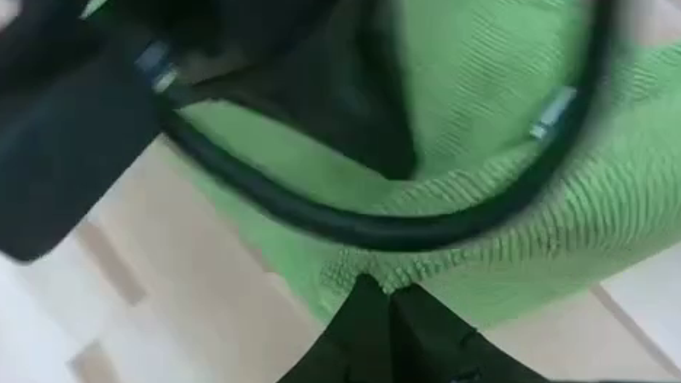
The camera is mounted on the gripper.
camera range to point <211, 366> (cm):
18
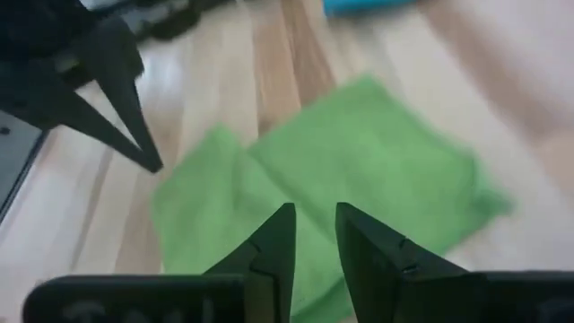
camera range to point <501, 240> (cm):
15
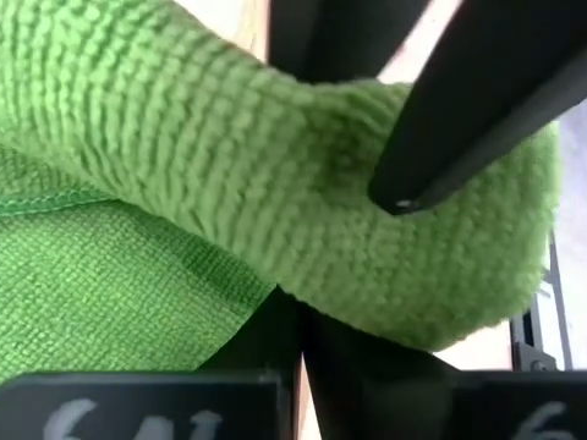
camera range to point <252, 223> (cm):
7
